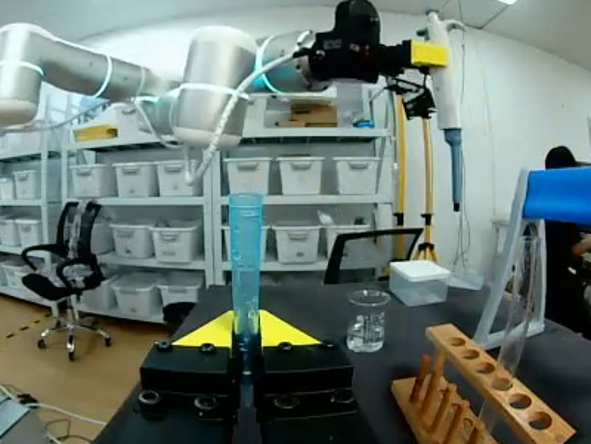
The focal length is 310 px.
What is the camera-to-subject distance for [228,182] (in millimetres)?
1974

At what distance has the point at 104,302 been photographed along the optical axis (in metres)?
1.942

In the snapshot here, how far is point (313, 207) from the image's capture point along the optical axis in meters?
2.311

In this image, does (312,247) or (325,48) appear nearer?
(325,48)

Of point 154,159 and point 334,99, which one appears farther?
point 154,159

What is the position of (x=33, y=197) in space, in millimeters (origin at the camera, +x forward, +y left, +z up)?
(1834, 2068, 162)

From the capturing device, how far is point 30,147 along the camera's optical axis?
1793 millimetres

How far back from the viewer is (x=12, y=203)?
1.827m

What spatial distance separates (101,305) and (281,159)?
169.7 cm

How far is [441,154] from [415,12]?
1.359 m

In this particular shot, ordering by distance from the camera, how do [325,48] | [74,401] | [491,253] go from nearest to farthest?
1. [325,48]
2. [74,401]
3. [491,253]

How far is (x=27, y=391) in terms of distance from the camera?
37.82 inches

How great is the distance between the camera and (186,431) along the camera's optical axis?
0.061 meters

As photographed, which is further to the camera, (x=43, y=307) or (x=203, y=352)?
(x=43, y=307)

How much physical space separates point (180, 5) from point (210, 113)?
252.5 cm

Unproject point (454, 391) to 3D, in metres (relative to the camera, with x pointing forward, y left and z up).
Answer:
(0.221, -0.146, -0.149)

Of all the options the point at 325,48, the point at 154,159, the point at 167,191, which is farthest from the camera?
the point at 154,159

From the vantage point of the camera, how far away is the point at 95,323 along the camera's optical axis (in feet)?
6.292

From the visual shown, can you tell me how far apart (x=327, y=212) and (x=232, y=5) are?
6.382ft

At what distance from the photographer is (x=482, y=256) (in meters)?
2.543

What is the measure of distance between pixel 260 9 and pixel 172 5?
31.00 inches

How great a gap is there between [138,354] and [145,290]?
17.90 inches

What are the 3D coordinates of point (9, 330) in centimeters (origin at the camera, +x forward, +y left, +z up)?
(145.3, 202.8, -86.7)
